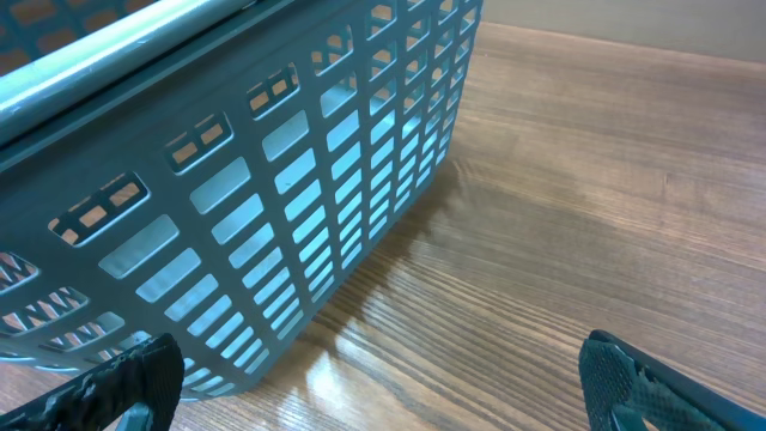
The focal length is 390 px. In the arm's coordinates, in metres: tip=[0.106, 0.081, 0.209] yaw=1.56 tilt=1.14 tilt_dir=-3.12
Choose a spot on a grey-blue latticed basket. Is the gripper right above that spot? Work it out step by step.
Grey-blue latticed basket: at (277, 193)
Where the gripper would land: below the image
Offset right in the image ≈ -0.053 m
Offset up in the image ≈ 0.090 m
Image right, in the arm's axes = (cos(yaw), sin(yaw)) = (cos(1.56), sin(1.56)) = (0.011, 1.000)
Image up, in the arm's axes = (-sin(yaw), cos(yaw)) = (-1.000, 0.011)
Move = offset right · image right + offset up · image up = -0.053 · (0.011, 1.000) + 0.090 · (-1.000, 0.011) = (-0.091, -0.052) m
Goal = tip + move = (0.106, 0.081) + (-0.091, -0.052) = (0.015, 0.029) m
Distance to move = √((-0.091)² + (-0.052)²) = 0.105 m
Lined up (within 0.02 m)? 0.105 ≥ 0.02, so no
